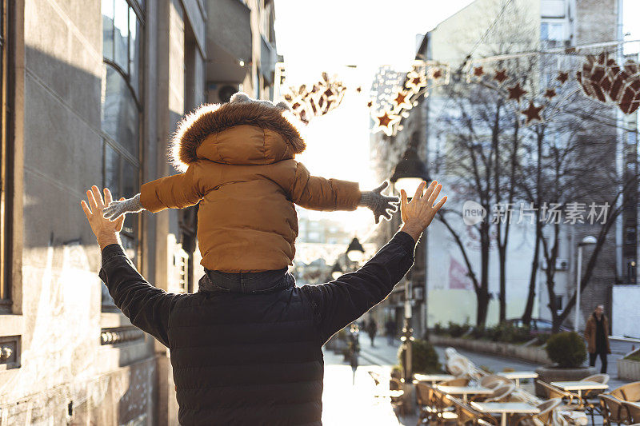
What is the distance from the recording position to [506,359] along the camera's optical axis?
102 feet

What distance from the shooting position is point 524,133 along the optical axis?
3016cm

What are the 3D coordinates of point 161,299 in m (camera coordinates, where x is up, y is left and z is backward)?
(-0.28, 0.51, -2.45)

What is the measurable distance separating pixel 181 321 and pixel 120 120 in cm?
711

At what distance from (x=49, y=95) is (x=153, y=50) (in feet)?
17.0

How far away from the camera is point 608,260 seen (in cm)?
2994

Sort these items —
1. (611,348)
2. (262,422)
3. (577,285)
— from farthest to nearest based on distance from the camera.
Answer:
(577,285), (611,348), (262,422)

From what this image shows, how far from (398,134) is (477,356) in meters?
26.3

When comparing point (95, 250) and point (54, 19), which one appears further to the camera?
point (95, 250)

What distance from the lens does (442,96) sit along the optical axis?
3512 centimetres

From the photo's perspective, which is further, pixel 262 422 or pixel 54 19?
pixel 54 19

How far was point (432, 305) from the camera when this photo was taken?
4275 centimetres

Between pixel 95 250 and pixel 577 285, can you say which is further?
pixel 577 285

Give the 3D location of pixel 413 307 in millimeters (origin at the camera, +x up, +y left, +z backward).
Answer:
(-5993, -5917, -48188)

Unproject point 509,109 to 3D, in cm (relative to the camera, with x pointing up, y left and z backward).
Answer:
(419, -763, -3061)

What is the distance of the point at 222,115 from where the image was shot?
8.04 feet

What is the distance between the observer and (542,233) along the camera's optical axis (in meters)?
31.5

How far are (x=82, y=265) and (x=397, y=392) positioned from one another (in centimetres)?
1069

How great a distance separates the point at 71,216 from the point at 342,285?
4580mm

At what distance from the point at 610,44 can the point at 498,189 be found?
1995 cm

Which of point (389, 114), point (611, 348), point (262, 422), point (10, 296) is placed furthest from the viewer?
point (611, 348)

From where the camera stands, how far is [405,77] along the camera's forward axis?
43.3 ft

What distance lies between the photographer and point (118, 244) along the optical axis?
2711mm
